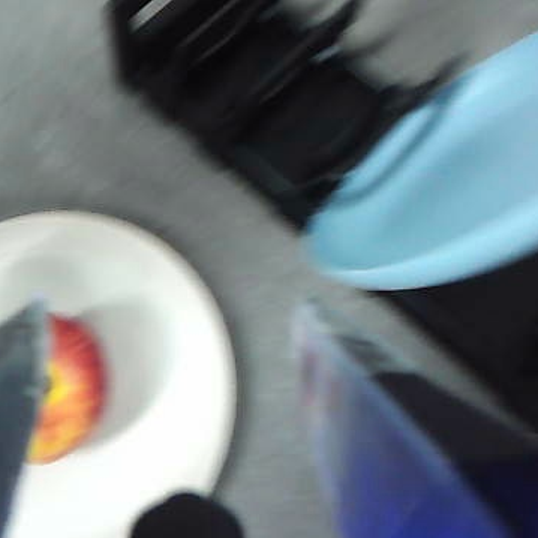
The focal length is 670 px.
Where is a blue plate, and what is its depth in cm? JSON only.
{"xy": [525, 149], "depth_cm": 27.3}
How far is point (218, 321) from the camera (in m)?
0.390
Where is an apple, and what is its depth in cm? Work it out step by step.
Pixel: (71, 403)
Edge pixels: (61, 456), (81, 323)
Span in pixels = sqrt((81 - 61)^2 + (456 - 323)^2) = 134 px
True span: about 6.5 cm
Depth = focal length * true span / span in pixels = 670 * 6.5 / 134 = 32.5 cm
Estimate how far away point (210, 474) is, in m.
0.342
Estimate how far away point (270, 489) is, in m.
0.355
